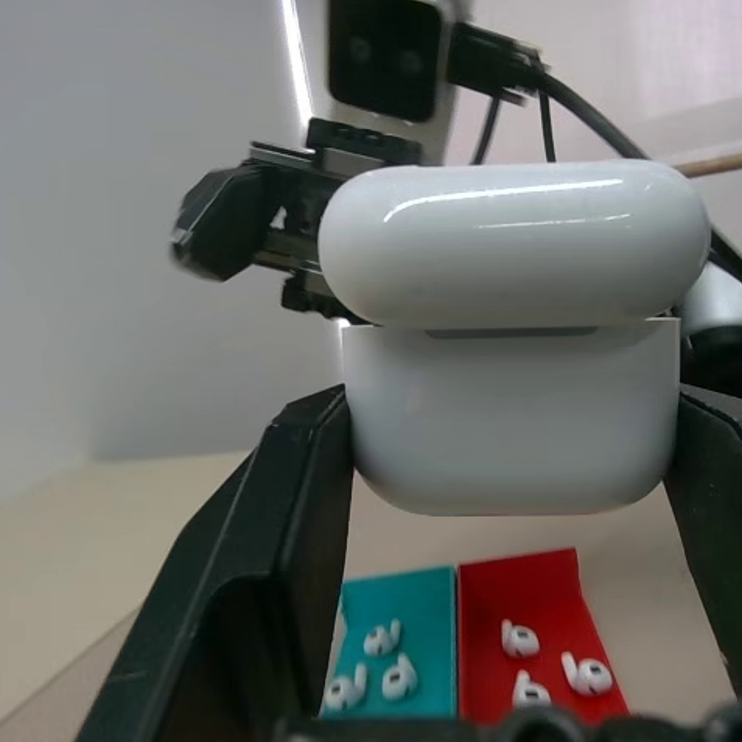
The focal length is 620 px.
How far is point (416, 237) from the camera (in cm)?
7.4
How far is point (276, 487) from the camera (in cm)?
6.8
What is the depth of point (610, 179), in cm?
7.3
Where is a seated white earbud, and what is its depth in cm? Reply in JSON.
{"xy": [591, 679], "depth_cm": 27.8}
